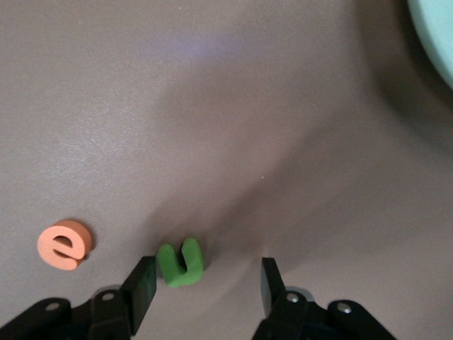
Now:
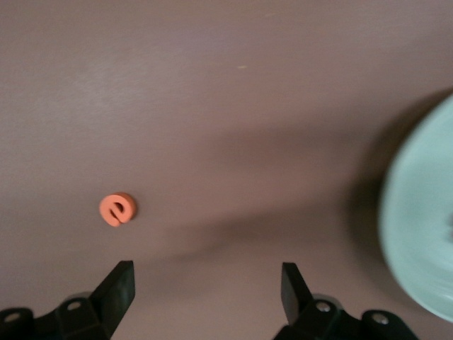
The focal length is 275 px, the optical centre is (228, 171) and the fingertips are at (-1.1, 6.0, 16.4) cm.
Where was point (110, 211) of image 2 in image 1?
[55, 250]
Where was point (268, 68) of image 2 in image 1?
out of view
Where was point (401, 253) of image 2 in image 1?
out of view
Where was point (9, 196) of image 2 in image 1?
out of view
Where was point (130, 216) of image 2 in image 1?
[85, 247]
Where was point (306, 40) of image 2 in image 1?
out of view
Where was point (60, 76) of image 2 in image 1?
out of view
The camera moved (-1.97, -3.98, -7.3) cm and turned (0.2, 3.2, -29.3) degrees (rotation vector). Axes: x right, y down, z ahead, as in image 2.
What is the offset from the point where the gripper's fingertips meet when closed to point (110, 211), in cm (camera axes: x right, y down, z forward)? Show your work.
In image 1: (55, 250)
Lens distortion: small
With the camera's turn undone = (55, 250) rotated by (-0.2, -3.2, 29.3) degrees = (15, 152)
Disparity in x = 15 - 110 = -95 px
Pixels from centre = 15 - 228 = -213 px
Depth = (focal length * move right - pixels from centre * move ahead) / disparity = (275 * (-1.97) - (-213) * (-7.3)) / (-95) = (-541.75 - 1554.9) / (-95) = -2096.65 / (-95) = 22.1 cm
Right of the camera = (x - centre x) * depth / focal length = (110 - 228) * 22.1 / 275 = -9.5 cm
Down from the camera = (y - centre y) * depth / focal length = (211 - 171) * 22.1 / 275 = 3.2 cm
Offset = (right, down, depth) - fingertips = (-9.5, 3.2, 22.1) - (-1.1, 6.0, 16.4) = (-8.4, -2.8, 5.7) cm
Between the fingers? no
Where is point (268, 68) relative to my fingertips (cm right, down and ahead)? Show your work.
In image 1: out of view, so can't triangulate
Estimated depth: about 19.9 cm
Right of the camera = (x - centre x) * depth / focal length = (268 - 228) * 19.9 / 275 = 2.9 cm
Down from the camera = (y - centre y) * depth / focal length = (68 - 171) * 19.9 / 275 = -7.5 cm
Offset = (right, down, depth) - fingertips = (2.9, -7.5, 19.9) - (-1.1, 6.0, 16.4) = (4.0, -13.5, 3.5) cm
Between the fingers? no
